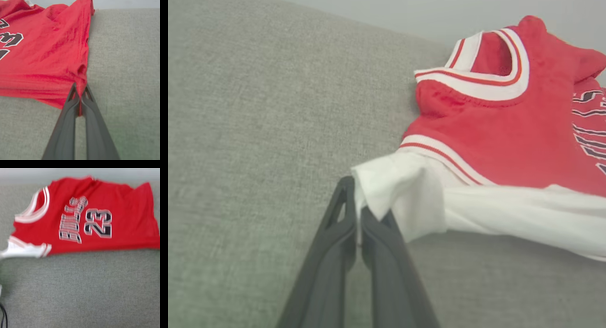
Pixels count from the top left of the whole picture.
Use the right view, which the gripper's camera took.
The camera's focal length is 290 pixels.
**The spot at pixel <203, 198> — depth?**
0.128 metres

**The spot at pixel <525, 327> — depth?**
0.132 metres

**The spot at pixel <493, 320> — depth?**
0.130 metres

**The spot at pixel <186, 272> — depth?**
0.108 metres

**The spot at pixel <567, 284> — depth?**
0.151 metres

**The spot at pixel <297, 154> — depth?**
0.158 metres

